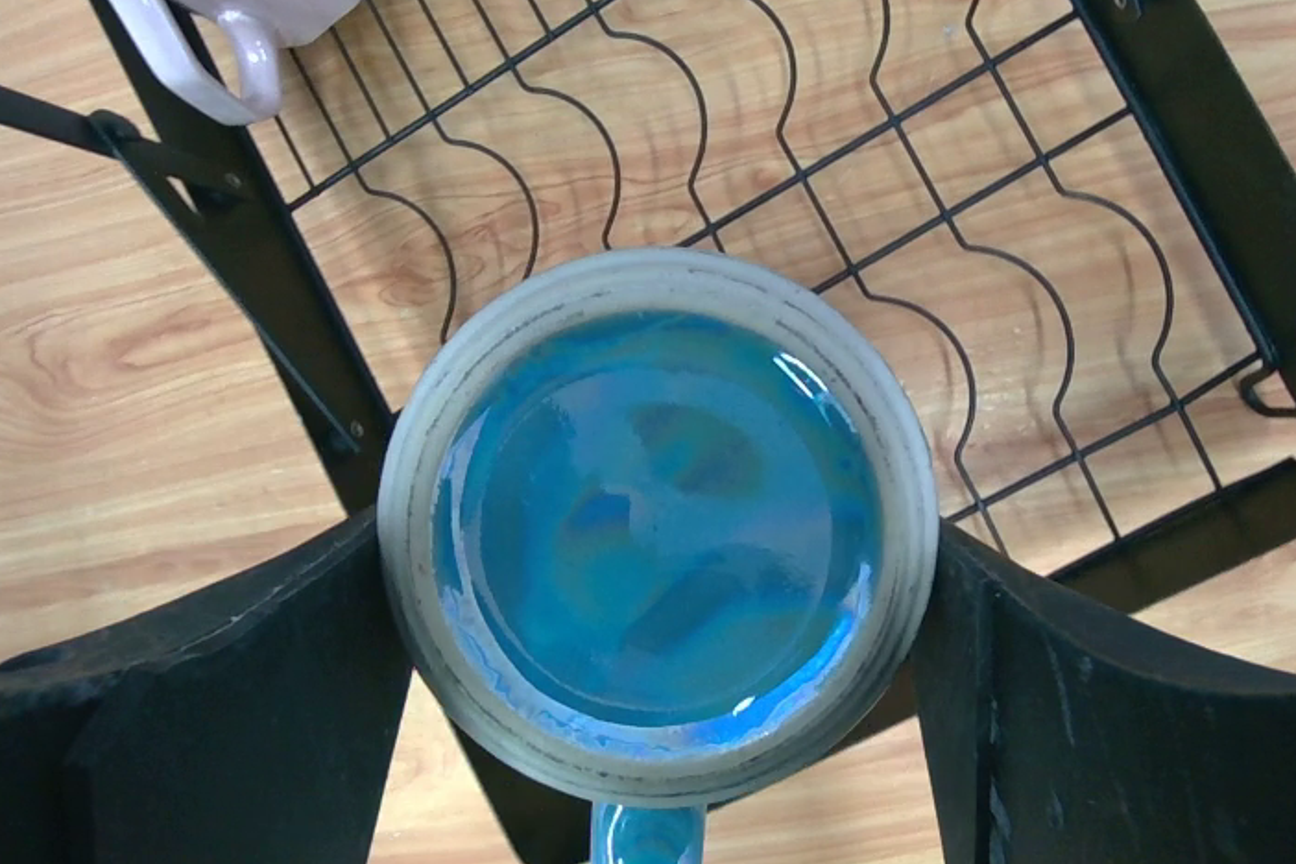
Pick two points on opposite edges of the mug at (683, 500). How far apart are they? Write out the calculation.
Real size ~ 8.1 cm
Edges: (455, 721), (859, 332)
Size in pixels = sqrt((859 - 455)**2 + (721 - 332)**2) = 561 px
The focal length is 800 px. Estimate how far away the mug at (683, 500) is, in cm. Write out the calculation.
Distance from the camera = focal length * real size / size in pixels = 800 * 8.1 / 561 = 11.6 cm
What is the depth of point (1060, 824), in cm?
7.8
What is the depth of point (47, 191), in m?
0.342
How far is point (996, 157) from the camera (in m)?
0.283
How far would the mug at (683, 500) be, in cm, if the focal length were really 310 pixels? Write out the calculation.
Distance from the camera = focal length * real size / size in pixels = 310 * 8.1 / 561 = 4.5 cm
